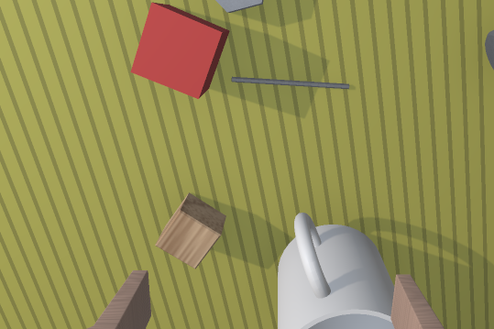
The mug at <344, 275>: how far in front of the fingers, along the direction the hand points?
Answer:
That'd be 0.092 metres.
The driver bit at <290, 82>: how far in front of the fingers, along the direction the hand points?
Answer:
That'd be 0.159 metres.
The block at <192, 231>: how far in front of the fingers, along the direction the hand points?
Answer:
That'd be 0.129 metres.
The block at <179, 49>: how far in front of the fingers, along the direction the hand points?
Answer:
That'd be 0.119 metres.
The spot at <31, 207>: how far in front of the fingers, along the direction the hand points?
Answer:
That'd be 0.162 metres.
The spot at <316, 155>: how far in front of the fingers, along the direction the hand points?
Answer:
That'd be 0.163 metres.
